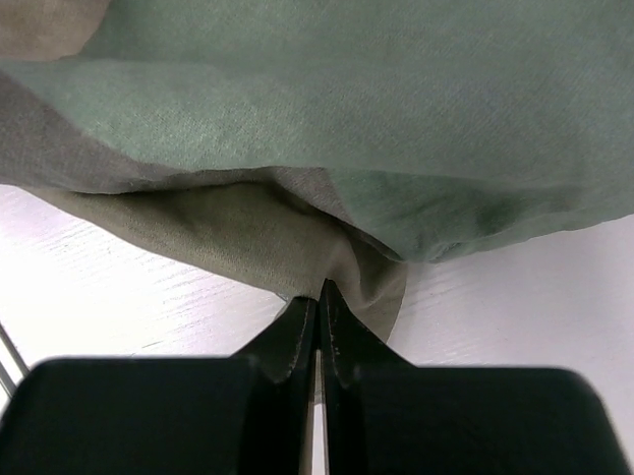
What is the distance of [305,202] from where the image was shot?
14.1 centimetres

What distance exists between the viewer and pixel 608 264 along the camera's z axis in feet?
0.565

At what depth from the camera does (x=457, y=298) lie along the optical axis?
187mm

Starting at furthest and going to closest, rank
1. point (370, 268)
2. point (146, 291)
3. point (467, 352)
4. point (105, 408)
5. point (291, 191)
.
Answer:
point (146, 291), point (467, 352), point (370, 268), point (291, 191), point (105, 408)

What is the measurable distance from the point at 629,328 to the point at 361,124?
0.555 feet

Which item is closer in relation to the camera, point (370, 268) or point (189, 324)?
point (370, 268)

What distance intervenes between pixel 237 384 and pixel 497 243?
0.147 metres

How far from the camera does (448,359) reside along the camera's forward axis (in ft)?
0.641

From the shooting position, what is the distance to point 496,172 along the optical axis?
4.28 inches

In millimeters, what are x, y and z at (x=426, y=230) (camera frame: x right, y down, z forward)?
(38, -2, 136)

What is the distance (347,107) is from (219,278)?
0.132 m

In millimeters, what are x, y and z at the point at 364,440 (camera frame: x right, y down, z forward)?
(4, 16, 32)

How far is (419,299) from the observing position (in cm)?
18.9

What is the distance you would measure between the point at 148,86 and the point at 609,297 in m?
0.201

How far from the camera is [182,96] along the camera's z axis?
10.0cm

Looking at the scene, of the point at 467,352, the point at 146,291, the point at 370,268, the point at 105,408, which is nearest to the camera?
the point at 105,408

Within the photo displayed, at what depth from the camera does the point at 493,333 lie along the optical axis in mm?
188

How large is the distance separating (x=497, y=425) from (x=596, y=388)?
0.676ft

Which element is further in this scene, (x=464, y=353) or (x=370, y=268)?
(x=464, y=353)

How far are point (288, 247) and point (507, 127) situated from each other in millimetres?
74

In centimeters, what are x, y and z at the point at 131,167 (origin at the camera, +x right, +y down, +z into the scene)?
(-5.1, -1.9, 11.0)

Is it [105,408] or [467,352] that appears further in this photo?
[467,352]

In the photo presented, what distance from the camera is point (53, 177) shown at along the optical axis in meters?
0.116
